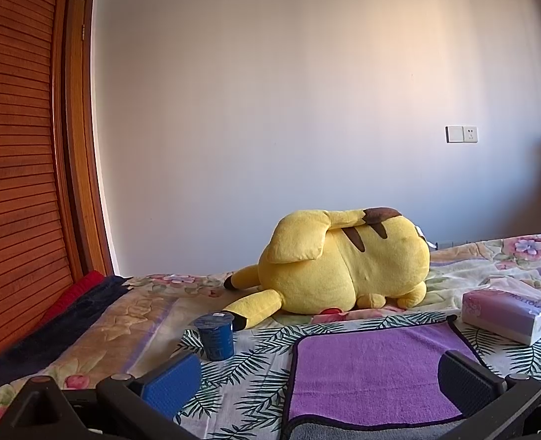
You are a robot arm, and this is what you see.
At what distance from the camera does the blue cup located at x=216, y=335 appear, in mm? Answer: roughly 561 millimeters
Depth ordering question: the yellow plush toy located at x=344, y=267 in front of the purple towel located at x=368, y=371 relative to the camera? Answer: nope
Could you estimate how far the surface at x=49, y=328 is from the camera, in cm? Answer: roughly 66 centimeters
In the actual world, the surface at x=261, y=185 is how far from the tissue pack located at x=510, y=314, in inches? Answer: roughly 55 inches
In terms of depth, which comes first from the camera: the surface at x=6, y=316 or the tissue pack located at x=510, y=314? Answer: the tissue pack located at x=510, y=314
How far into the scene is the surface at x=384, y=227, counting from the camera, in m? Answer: roughly 0.77 meters
